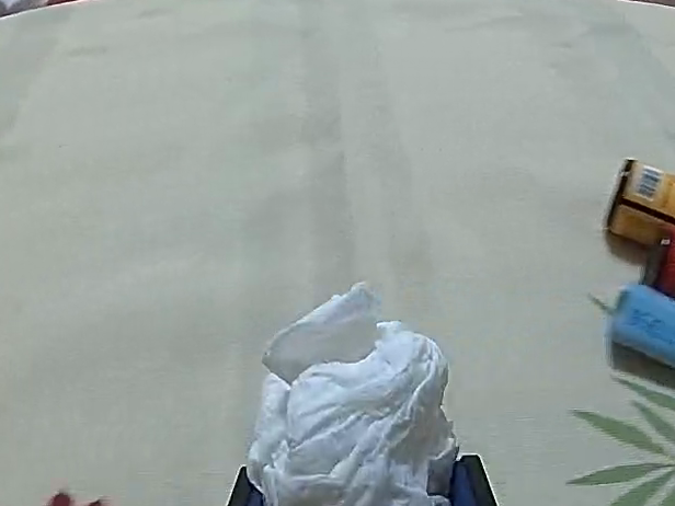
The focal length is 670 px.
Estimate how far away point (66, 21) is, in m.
0.29
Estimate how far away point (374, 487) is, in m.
0.10
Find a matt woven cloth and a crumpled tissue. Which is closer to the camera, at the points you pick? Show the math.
Matt woven cloth: at (239, 154), depth ~ 21.5 cm
Crumpled tissue: at (354, 461), depth ~ 9.6 cm
Compare the depths: 9.6 < 21.5
Answer: crumpled tissue
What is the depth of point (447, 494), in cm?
10.8
